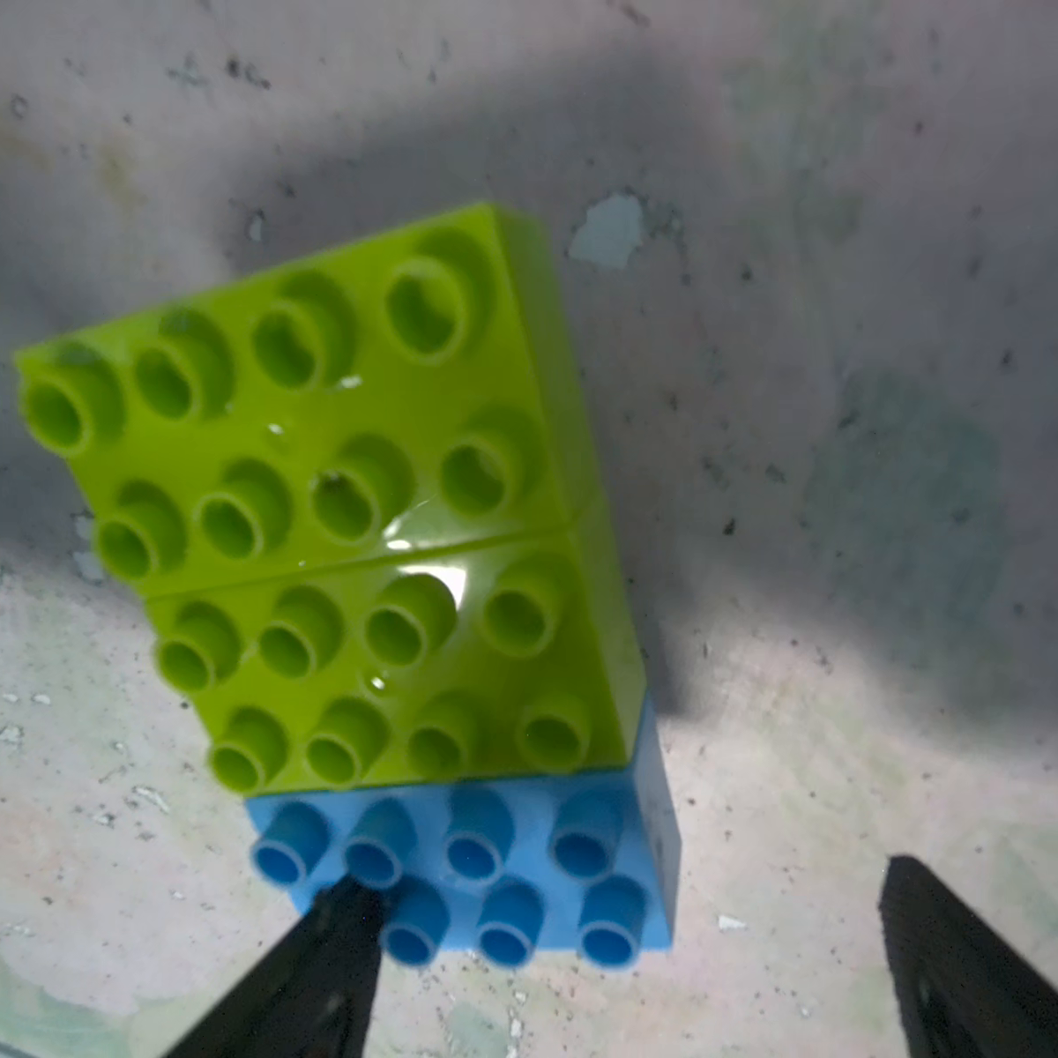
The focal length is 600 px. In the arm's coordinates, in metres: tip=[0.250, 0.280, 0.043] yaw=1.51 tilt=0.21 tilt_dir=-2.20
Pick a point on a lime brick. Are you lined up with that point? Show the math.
Lime brick: pixel (336, 413)
Going straight down, the gripper lands at: (622, 886)
Error right in the image ≈ -0.031 m
Error up in the image ≈ 0.070 m
Image right, in the arm's axes = (cos(yaw), sin(yaw)) = (cos(1.51), sin(1.51)) = (0.061, 0.998)
Image up, in the arm's axes = (-sin(yaw), cos(yaw)) = (-0.998, 0.061)
Move = error right * image right + error up * image up = -0.031 * (0.061, 0.998) + 0.070 * (-0.998, 0.061) = (-0.072, -0.027) m
New position = tip + move = (0.250, 0.280) + (-0.072, -0.027) = (0.178, 0.253) m
Distance to move = sqrt((-0.072)^2 + (-0.027)^2) = 0.077 m
Lined up (within 0.02 m)? 0.077 >= 0.02, so no
